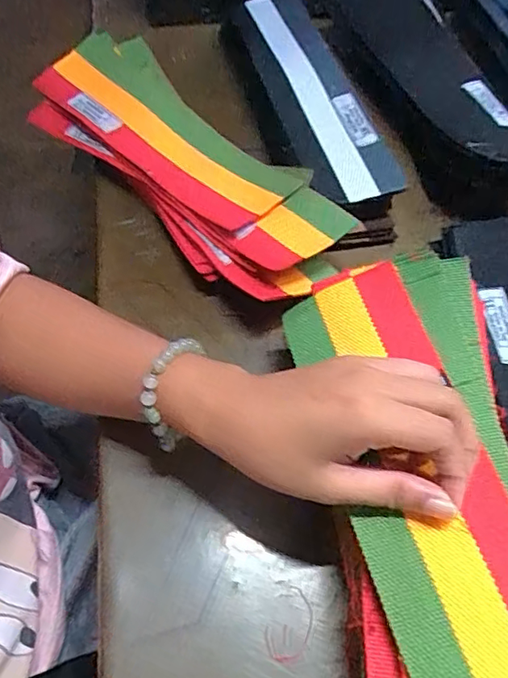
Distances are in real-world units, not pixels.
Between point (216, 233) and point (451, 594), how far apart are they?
28.1 centimetres

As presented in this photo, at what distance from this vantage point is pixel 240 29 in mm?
561

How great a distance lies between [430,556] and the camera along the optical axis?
257 millimetres

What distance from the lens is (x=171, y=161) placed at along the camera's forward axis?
461 mm

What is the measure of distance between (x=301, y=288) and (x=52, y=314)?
16.8 cm

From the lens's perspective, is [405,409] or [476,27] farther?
[476,27]

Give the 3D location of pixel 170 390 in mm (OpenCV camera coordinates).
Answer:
(-45, 27, 291)

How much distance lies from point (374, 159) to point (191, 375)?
27.3 centimetres

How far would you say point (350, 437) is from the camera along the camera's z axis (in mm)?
248

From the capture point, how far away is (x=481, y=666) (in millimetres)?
233

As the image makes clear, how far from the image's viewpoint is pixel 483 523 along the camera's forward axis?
0.862 feet

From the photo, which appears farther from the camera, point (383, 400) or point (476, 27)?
point (476, 27)

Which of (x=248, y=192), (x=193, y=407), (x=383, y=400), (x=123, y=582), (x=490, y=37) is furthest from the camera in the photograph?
(x=490, y=37)

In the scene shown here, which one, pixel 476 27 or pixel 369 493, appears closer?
pixel 369 493

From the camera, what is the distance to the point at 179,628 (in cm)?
30.3

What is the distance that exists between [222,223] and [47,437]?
261mm

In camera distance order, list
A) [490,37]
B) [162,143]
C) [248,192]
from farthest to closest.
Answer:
[490,37], [162,143], [248,192]

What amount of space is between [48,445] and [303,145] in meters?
0.359

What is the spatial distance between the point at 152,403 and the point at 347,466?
10.9 cm

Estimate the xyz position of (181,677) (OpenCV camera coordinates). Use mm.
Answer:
(-39, 182, 291)

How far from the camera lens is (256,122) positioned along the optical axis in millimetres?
548

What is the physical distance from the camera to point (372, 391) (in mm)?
250

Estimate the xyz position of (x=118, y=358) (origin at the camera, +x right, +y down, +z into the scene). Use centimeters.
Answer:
(-7.8, 1.1, 31.3)
